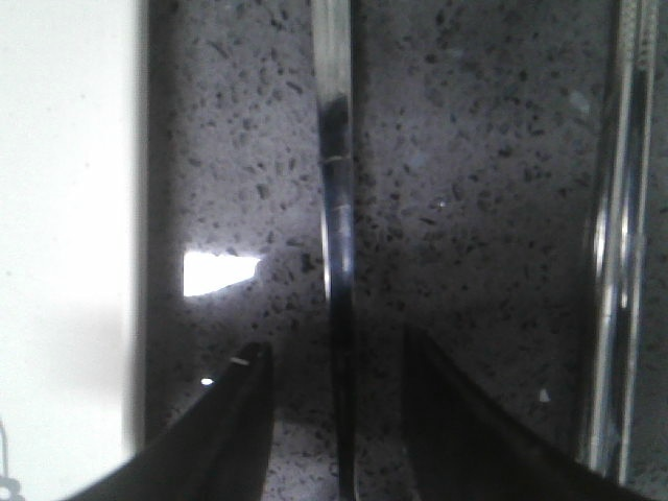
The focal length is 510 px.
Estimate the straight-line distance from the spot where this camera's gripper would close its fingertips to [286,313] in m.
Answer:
0.021

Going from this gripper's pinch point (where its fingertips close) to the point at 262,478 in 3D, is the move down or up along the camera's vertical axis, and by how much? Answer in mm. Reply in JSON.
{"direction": "down", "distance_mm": 17}

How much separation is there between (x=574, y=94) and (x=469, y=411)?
0.075 m

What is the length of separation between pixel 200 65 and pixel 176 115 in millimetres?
13

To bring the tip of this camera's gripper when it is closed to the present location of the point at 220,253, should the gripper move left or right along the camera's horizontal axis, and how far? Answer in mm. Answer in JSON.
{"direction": "left", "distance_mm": 29}

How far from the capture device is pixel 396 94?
0.116m

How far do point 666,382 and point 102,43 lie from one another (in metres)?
0.152

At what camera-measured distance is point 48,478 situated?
13.4 cm

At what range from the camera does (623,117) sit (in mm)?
114

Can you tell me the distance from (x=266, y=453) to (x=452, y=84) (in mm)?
90

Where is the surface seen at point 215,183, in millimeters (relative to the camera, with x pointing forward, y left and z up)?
(121, 27, 13)

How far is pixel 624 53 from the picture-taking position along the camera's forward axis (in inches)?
4.41

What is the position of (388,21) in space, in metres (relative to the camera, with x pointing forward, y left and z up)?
(0.114, -0.013, 0.048)

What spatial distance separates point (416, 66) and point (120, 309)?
3.55 inches

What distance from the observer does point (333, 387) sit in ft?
0.417

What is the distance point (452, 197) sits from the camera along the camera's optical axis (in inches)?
4.69

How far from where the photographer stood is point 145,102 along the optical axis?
11.5cm

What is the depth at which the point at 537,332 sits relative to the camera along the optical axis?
0.123m

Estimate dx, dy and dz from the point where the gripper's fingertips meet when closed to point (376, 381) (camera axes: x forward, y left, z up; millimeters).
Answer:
(10, -8, -3)

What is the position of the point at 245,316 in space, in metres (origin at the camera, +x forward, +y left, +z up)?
(0.125, 0.021, -0.019)

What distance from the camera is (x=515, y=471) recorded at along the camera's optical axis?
0.216 ft

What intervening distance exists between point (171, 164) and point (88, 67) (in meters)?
0.028
